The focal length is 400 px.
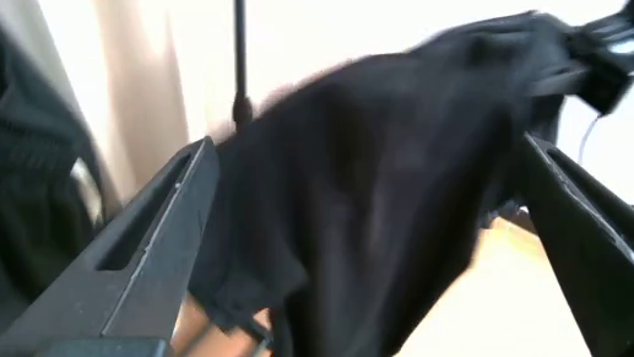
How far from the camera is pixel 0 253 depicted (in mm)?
335

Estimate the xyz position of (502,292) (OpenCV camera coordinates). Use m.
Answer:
(0.657, 0.404, 1.380)

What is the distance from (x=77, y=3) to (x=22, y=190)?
293 mm

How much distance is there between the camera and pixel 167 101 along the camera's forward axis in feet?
2.472

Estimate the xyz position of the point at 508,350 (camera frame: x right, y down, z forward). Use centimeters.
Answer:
(60.5, 54.2, 122.9)

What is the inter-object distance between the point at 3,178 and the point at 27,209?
36 millimetres

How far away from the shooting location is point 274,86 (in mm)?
1053

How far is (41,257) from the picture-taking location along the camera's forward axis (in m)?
0.372

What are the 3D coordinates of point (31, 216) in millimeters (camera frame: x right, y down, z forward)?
(-243, 32, 352)

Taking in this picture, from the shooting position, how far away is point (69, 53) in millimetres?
528

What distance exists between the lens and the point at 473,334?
4.126ft

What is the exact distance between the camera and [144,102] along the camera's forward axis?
71.5cm

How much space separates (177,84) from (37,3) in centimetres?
31.2

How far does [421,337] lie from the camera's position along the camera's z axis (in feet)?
4.016

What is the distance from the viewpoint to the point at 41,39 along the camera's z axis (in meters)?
0.465

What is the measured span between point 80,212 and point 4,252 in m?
0.074

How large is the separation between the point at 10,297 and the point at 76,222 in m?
0.079

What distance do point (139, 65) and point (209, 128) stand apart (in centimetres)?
27.1
